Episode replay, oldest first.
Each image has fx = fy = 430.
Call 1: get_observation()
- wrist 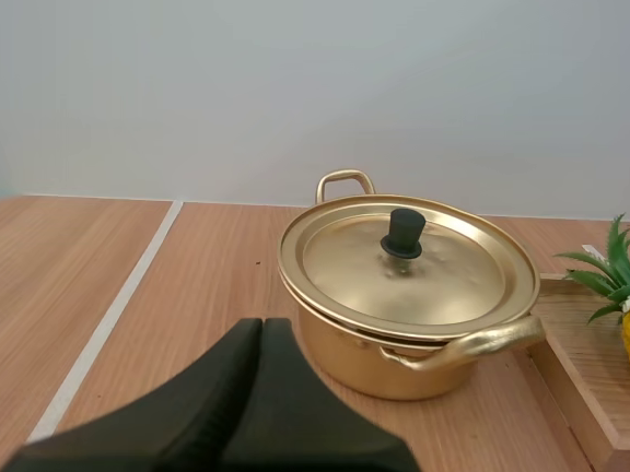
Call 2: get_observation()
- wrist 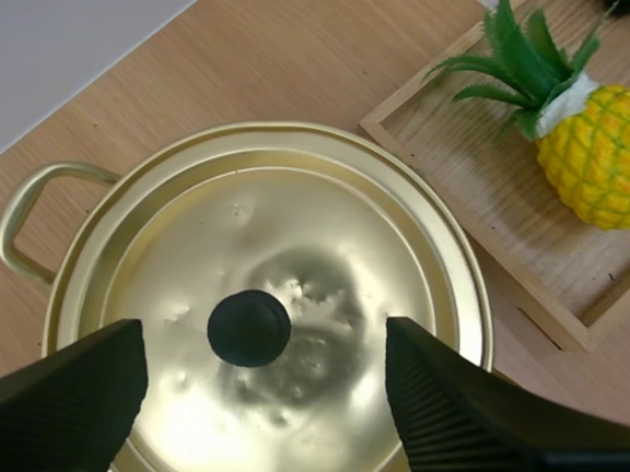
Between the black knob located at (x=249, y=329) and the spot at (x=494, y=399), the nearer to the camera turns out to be the spot at (x=494, y=399).
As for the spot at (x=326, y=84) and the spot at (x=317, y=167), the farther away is the spot at (x=326, y=84).
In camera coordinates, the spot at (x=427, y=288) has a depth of sixteen centimetres.
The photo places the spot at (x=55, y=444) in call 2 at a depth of eight centimetres.
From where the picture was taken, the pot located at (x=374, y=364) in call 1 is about twenty-five centimetres away.
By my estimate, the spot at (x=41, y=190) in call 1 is forty-nine centimetres from the camera.
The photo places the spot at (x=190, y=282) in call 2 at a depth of seventeen centimetres.
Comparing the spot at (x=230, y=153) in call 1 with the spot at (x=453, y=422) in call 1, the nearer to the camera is the spot at (x=453, y=422) in call 1.
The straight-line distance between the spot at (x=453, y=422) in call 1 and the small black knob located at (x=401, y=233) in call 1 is twelve centimetres.
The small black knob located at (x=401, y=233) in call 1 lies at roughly twenty-seven centimetres from the camera.
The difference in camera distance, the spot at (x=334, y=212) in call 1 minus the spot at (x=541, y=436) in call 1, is eight centimetres.
